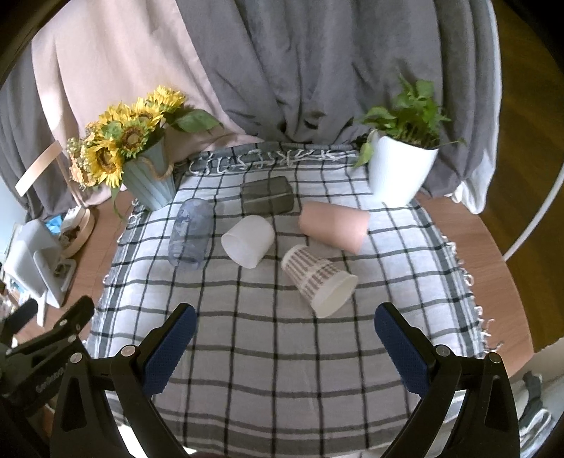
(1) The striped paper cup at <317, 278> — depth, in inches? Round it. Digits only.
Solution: 10
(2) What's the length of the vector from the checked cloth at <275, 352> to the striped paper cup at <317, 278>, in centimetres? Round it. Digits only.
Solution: 11
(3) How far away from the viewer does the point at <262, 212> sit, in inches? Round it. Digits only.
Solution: 16
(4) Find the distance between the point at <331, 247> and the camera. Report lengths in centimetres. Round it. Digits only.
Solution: 36
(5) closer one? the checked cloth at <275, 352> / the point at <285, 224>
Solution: checked cloth at <275, 352>
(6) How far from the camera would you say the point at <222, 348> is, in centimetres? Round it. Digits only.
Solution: 27
